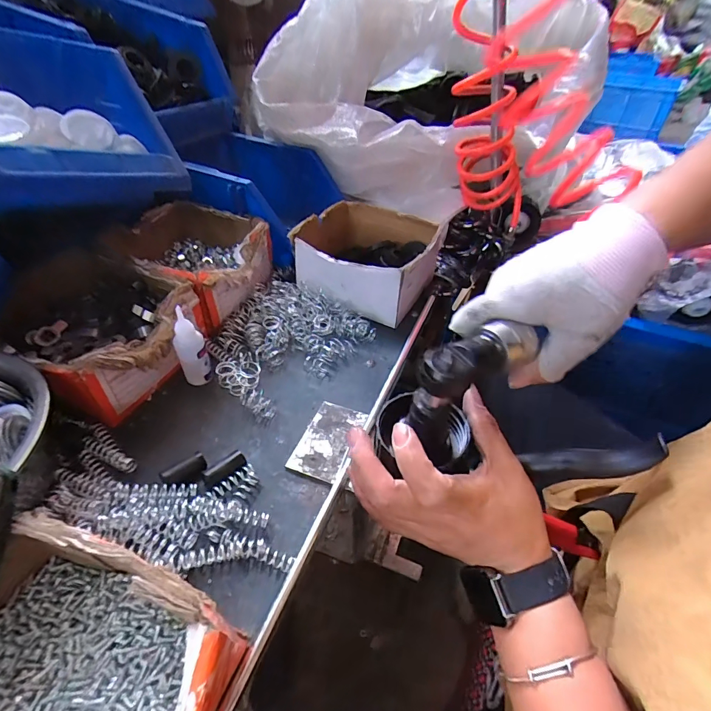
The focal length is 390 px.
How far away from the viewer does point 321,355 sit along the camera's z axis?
0.401 metres

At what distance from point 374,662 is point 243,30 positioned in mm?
1173

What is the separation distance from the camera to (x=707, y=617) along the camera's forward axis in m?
0.176

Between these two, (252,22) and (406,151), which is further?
(252,22)

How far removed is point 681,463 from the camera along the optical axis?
24.9cm

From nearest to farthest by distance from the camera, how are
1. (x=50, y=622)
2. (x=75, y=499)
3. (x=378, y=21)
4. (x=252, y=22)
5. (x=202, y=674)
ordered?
(x=202, y=674) → (x=50, y=622) → (x=75, y=499) → (x=378, y=21) → (x=252, y=22)

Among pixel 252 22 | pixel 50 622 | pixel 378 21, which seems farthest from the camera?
pixel 252 22

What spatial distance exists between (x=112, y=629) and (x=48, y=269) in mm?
323

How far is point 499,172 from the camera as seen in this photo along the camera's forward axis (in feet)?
1.575

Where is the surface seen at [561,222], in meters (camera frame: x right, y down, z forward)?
(0.330, -0.213, 0.631)

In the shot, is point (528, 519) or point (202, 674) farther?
point (528, 519)

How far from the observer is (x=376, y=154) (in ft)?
1.575

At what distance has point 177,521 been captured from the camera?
26.9cm

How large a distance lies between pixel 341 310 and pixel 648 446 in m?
0.297

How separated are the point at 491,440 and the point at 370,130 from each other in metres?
0.393

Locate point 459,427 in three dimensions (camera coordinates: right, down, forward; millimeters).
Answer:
(75, 52, 284)

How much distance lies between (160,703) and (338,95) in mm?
568

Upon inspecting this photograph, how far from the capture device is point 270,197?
0.591 metres

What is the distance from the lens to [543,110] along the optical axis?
430 millimetres

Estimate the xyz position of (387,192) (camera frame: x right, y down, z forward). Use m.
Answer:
(0.046, -0.232, 0.561)

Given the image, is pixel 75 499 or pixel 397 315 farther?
pixel 397 315

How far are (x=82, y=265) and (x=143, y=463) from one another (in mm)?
218

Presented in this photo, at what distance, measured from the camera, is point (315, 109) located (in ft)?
1.581
